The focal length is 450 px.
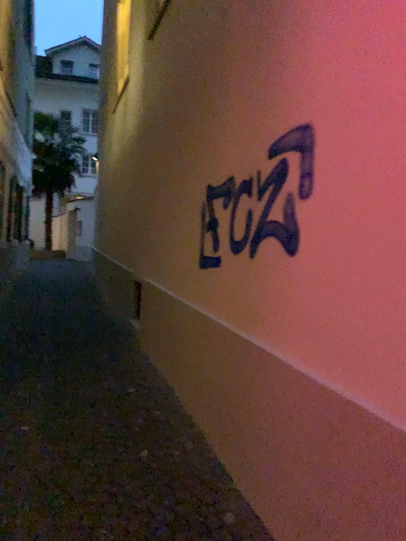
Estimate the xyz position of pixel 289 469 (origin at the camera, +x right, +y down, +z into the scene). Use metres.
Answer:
(0.36, 0.84, 1.84)

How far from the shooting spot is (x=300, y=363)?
186 centimetres

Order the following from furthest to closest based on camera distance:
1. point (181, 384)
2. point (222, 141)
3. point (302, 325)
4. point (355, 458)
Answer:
point (181, 384) → point (222, 141) → point (302, 325) → point (355, 458)

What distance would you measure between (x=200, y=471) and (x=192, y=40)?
3.11 m

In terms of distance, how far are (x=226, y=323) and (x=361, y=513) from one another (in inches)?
52.9

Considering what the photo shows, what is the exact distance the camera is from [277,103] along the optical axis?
214 centimetres

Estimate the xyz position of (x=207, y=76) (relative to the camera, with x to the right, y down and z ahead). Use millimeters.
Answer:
(36, -1331, 3176)

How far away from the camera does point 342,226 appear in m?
1.62

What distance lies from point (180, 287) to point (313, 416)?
2.08 m

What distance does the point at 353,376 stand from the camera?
59.9 inches

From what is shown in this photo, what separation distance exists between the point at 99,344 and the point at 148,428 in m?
2.10

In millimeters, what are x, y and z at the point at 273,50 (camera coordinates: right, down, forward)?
(346, -1050, 2207)

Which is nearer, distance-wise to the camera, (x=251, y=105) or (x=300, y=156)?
(x=300, y=156)

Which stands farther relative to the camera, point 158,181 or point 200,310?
point 158,181

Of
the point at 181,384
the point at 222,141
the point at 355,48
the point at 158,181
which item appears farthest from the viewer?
the point at 158,181

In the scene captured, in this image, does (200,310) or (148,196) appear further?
(148,196)

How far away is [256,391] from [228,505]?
567 millimetres

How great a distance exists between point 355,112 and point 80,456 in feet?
7.60

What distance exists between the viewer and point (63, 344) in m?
4.84

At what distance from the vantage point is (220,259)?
2.82m

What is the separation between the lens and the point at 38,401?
11.1 feet

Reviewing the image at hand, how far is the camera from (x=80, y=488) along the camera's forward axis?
7.59 feet

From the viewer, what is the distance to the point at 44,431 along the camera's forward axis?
9.60 ft
